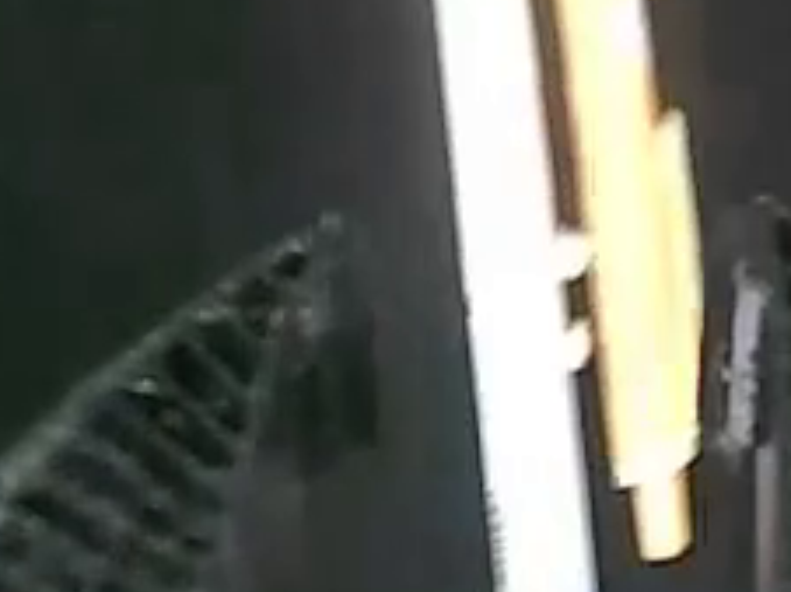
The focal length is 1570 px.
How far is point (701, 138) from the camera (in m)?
0.223
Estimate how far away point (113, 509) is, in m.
0.098
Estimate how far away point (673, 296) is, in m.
0.217
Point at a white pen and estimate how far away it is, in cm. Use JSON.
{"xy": [498, 296], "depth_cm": 21.4}
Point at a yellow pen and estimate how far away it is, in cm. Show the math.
Pixel: (600, 19)
Edges: (559, 58), (653, 46)
Size in pixels = sqrt((653 - 559)^2 + (58 - 46)^2) = 95 px
Physical size ≈ 1.3 cm
Distance = focal length * physical size / size in pixels = 1570 * 1.3 / 95 = 21.5 cm
